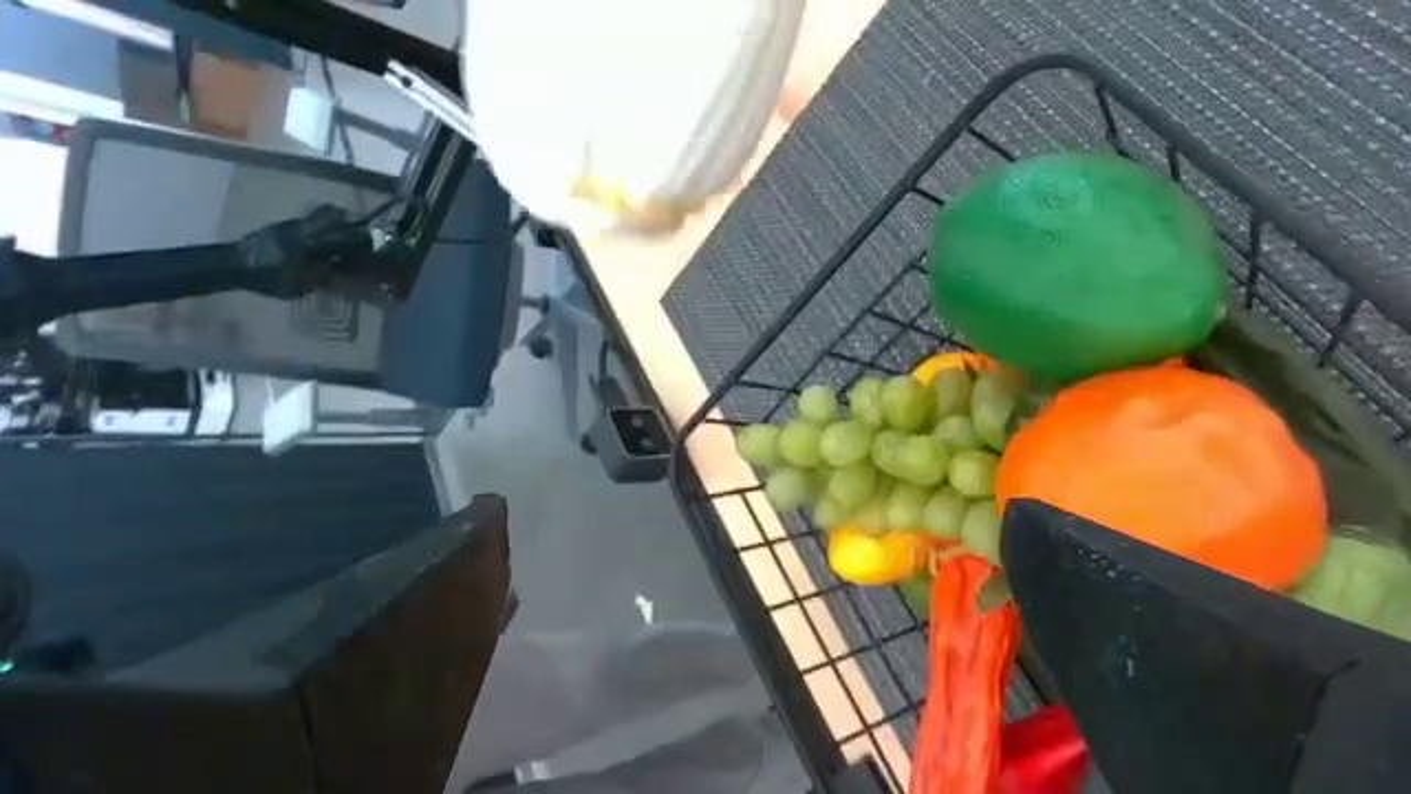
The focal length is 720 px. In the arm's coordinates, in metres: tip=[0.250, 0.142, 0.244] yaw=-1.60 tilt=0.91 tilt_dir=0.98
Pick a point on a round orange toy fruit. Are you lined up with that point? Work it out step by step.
Round orange toy fruit: pixel (1158, 453)
Spot straight below the gripper: (1202, 483)
Error right in the image ≈ 0.021 m (as if seen from straight overhead; perspective puts the point's pixel left of the landing spot)
Error up in the image ≈ 0.012 m
Image right, in the arm's axes = (cos(yaw), sin(yaw)) = (cos(-1.60), sin(-1.60)) = (-0.029, -1.000)
Image up, in the arm's axes = (-sin(yaw), cos(yaw)) = (1.000, -0.029)
Move = error right · image right + error up · image up = 0.021 · (-0.029, -1.000) + 0.012 · (1.000, -0.029) = (0.011, -0.021) m
New position = tip + move = (0.250, 0.142) + (0.011, -0.021) = (0.261, 0.121) m
Distance to move = √(0.011² + (-0.021)²) = 0.024 m
Lined up (within 0.02 m)? 0.024 ≥ 0.02, so no
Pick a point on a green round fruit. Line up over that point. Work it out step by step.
Green round fruit: pixel (1074, 250)
Spot straight below the gripper: (1202, 483)
Error right in the image ≈ 0.001 m
Error up in the image ≈ 0.068 m
Image right, in the arm's axes = (cos(yaw), sin(yaw)) = (cos(-1.60), sin(-1.60)) = (-0.029, -1.000)
Image up, in the arm's axes = (-sin(yaw), cos(yaw)) = (1.000, -0.029)
Move = error right · image right + error up · image up = 0.001 · (-0.029, -1.000) + 0.068 · (1.000, -0.029) = (0.068, -0.003) m
New position = tip + move = (0.250, 0.142) + (0.068, -0.003) = (0.318, 0.139) m
Distance to move = √(0.068² + (-0.003)²) = 0.068 m
Lined up before the move (within 0.02 m)? 0.068 ≥ 0.02, so no
